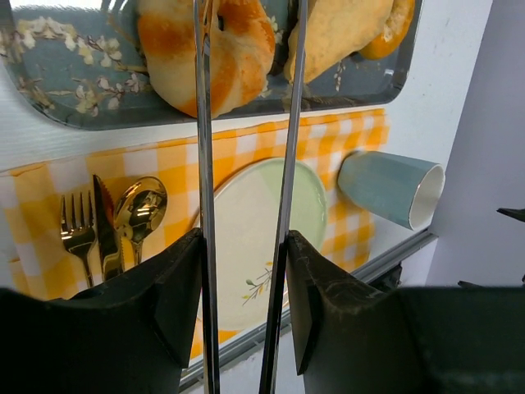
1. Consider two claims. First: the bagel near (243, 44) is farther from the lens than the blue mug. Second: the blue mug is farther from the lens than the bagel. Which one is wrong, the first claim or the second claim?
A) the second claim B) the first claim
B)
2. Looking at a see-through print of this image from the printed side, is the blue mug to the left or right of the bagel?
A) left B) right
B)
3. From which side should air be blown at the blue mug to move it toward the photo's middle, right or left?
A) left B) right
B)
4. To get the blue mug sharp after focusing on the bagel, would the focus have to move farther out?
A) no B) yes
B)
